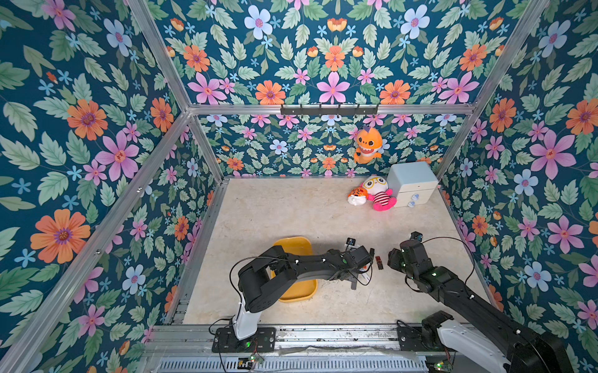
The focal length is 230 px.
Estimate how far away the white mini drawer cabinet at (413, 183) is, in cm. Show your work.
Physical span: about 21.0 cm
Edges: (407, 162), (419, 204)
Span in the image = sqrt((419 - 407)^2 + (204 - 162)^2) = 44 px
Depth = focal length * physical span / span in the image = 230 * 21.0 / 44 = 109.8 cm
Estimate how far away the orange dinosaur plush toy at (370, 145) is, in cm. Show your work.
Physical span: about 10.5 cm
Edges: (357, 145), (382, 145)
Span in the image = 382 - 357 = 25 px
Depth = focal length * physical span / span in the image = 230 * 10.5 / 25 = 96.6 cm
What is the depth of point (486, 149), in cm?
92.0
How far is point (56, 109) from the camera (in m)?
0.506
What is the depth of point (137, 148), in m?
0.723
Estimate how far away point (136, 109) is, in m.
0.716
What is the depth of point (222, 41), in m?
0.772
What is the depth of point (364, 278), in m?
0.881
